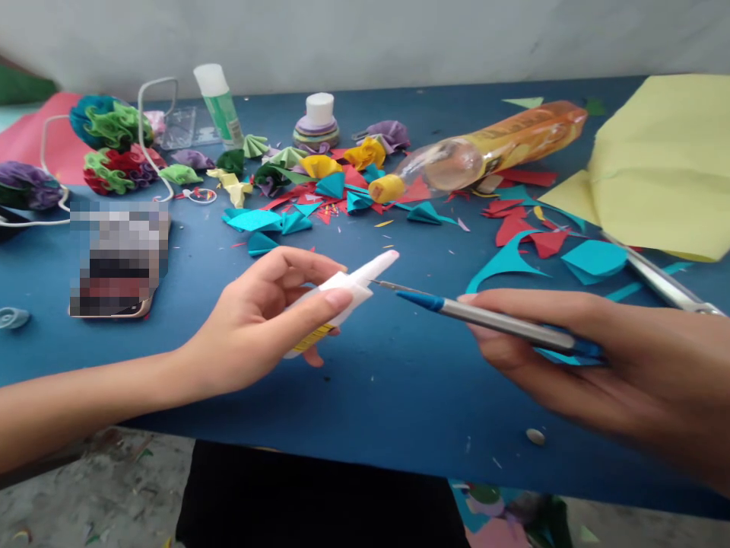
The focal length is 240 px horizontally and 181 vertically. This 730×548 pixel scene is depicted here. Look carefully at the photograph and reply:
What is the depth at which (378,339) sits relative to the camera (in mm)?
211

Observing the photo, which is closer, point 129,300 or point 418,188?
point 129,300

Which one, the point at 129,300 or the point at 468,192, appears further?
the point at 468,192

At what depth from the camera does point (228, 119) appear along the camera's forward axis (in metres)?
0.241

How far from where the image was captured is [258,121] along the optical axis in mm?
350

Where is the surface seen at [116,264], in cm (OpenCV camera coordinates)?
(-25.1, -1.2, 18.1)

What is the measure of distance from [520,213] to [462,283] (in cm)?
12.3

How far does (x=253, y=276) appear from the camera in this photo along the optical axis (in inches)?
4.66

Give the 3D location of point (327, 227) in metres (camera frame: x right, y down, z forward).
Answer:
(-0.041, -0.065, 0.256)

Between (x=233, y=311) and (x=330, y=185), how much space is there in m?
0.215

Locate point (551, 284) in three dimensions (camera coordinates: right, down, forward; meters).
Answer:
(0.149, 0.012, 0.273)

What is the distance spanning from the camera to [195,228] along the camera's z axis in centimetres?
22.6

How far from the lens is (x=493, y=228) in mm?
289

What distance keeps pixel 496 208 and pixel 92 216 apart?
427mm

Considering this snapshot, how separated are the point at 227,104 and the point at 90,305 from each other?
1.029 feet

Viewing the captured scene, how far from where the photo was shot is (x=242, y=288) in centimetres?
11.5

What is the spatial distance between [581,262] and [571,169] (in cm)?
16.1

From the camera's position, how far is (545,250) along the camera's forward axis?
0.282 meters

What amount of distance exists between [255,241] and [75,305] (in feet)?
0.613

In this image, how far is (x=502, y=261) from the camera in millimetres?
266
